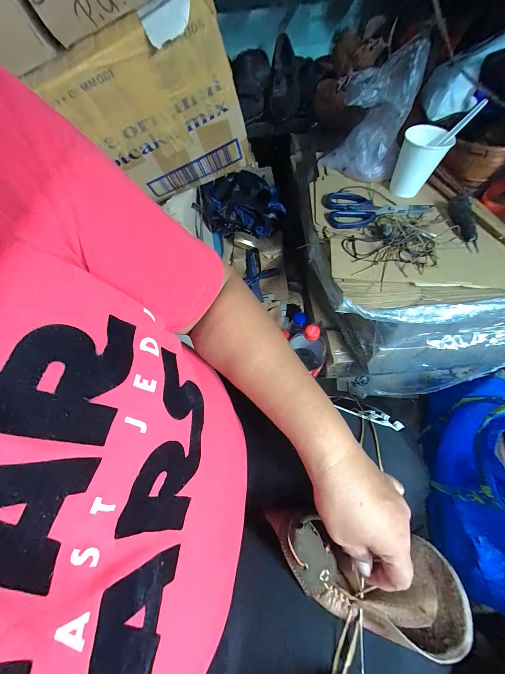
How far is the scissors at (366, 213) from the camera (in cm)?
45.1
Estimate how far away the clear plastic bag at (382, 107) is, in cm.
45.4
